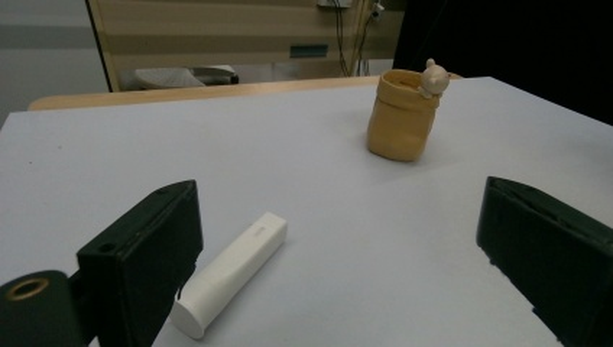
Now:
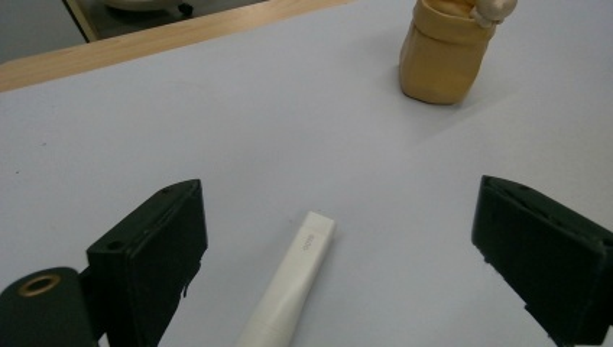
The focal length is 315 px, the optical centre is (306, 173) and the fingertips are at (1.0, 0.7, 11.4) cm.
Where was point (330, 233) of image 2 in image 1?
[280, 229]
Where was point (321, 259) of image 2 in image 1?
[270, 251]
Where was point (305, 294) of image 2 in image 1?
[248, 275]
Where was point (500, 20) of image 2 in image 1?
[440, 94]
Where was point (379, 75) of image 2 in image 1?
[350, 137]
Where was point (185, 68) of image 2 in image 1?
[191, 113]
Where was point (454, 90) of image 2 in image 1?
[408, 147]
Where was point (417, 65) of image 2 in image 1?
[377, 125]
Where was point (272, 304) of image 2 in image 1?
[217, 271]
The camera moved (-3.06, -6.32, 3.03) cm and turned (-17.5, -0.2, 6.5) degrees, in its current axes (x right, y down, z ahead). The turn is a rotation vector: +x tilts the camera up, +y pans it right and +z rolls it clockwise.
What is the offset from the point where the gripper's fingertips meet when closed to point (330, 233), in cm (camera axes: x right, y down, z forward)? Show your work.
In image 1: (280, 229)
Lens distortion: small
Without the rotation = (280, 229) rotated by (17.5, 0.2, -6.5) degrees = (282, 135)
Disparity in y = 135 − 233 = -98 px
Pixels from centre = 135 − 173 = -38 px
Depth = (focal length × move down − pixels from centre × move ahead) / disparity = (315 × (-6.32) − (-38) × 3.03) / (-98) = (-1990.8 − (-115.14)) / (-98) = -1875.66 / (-98) = 19.1 cm
Right of the camera = (x − centre x) × depth / focal length = (330 − 306) × 19.1 / 315 = 1.5 cm
Down from the camera = (y − centre y) × depth / focal length = (233 − 173) × 19.1 / 315 = 3.6 cm
Offset = (right, down, depth) − fingertips = (1.5, 3.6, 19.1) − (1.0, 0.7, 11.4) = (0.5, 2.9, 7.7) cm
Would closing now pinch that exact spot? no
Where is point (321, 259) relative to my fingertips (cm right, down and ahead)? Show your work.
In image 1: (270, 251)
Lens distortion: small
Without the rotation = (270, 251) rotated by (17.5, 0.2, -6.5) degrees = (276, 157)
Disparity in y = 157 − 259 = -102 px
Pixels from centre = 157 − 173 = -16 px
Depth = (focal length × move down − pixels from centre × move ahead) / disparity = (315 × (-6.32) − (-16) × 3.03) / (-102) = (-1990.8 − (-48.48)) / (-102) = -1942.32 / (-102) = 19.0 cm
Right of the camera = (x − centre x) × depth / focal length = (321 − 306) × 19.0 / 315 = 0.9 cm
Down from the camera = (y − centre y) × depth / focal length = (259 − 173) × 19.0 / 315 = 5.2 cm
Offset = (right, down, depth) − fingertips = (0.9, 5.2, 19.0) − (1.0, 0.7, 11.4) = (-0.1, 4.5, 7.6) cm
Would closing now pinch that exact spot? no
